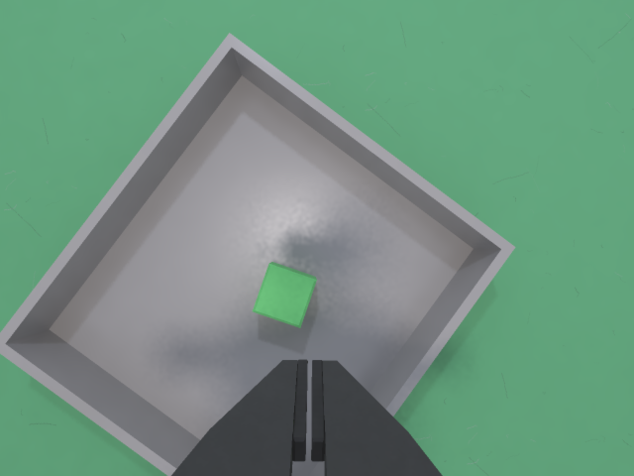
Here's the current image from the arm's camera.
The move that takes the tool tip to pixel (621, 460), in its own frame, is 0.16 m right, 0.11 m down and 0.09 m forward.
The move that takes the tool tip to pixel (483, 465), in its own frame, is 0.09 m right, 0.11 m down and 0.08 m forward.
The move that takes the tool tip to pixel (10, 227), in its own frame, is 0.15 m left, 0.01 m up and 0.11 m forward.
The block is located 0.08 m from the end effector's fingertips.
